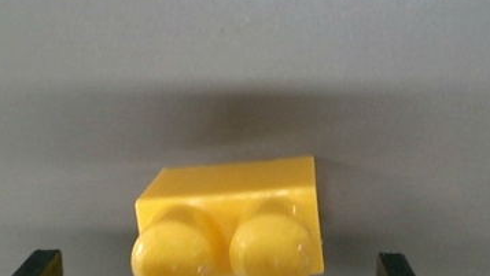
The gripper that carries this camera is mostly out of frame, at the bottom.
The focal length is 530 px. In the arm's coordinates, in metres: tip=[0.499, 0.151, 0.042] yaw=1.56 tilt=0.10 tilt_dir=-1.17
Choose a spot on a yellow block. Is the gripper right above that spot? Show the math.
Yellow block: at (234, 221)
Spot straight below the gripper: (223, 260)
Offset right in the picture ~ 0.002 m
Offset up in the picture ~ 0.008 m
Picture right, in the arm's axes = (cos(yaw), sin(yaw)) = (cos(1.56), sin(1.56)) = (0.011, 1.000)
Picture up, in the arm's axes = (-sin(yaw), cos(yaw)) = (-1.000, 0.011)
Move = offset right * picture right + offset up * picture up = 0.002 * (0.011, 1.000) + 0.008 * (-1.000, 0.011) = (-0.008, 0.002) m
Goal = tip + move = (0.499, 0.151) + (-0.008, 0.002) = (0.491, 0.153) m
Length of the move = sqrt((-0.008)**2 + 0.002**2) = 0.008 m
Lined up (within 0.02 m)? 0.008 < 0.02, so yes
